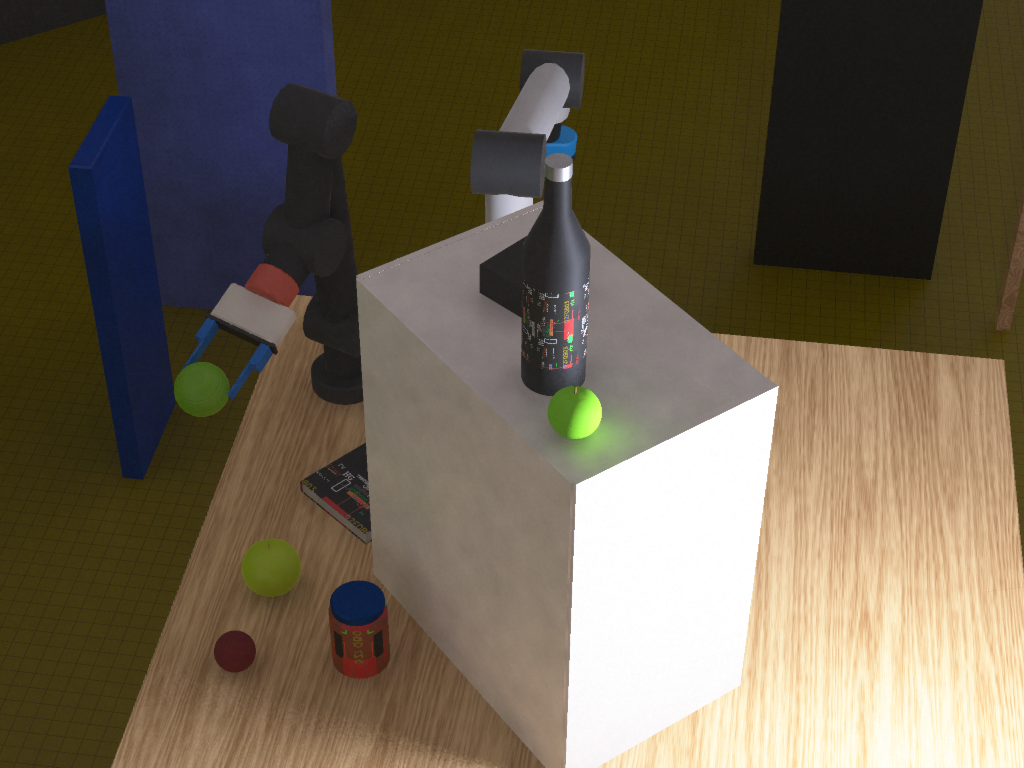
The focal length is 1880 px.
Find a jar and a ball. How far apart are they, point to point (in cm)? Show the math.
Jar: pixel (359, 629), depth ≈ 248.1 cm
Ball: pixel (234, 651), depth ≈ 251.9 cm
Gap in the image plane ≈ 17.4 cm
Depth gap = 251.9 - 248.1 = 3.8 cm
Total distance = sqrt(gap in the image plane^2 + depth gap^2) = sqrt(17.4^2 + 3.8^2) = 17.8 cm
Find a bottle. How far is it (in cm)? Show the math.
Pixel: (555, 288)
Edges: (522, 274), (589, 274)
Size in the image = 589 - 522 = 67 px
Actual size ≈ 7.5 cm
Distance from the camera = focal length * actual size / size in the image = 1880 * 7.5 / 67 = 210.4 cm
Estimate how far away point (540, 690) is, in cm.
235.6
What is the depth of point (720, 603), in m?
2.39
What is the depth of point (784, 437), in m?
2.93
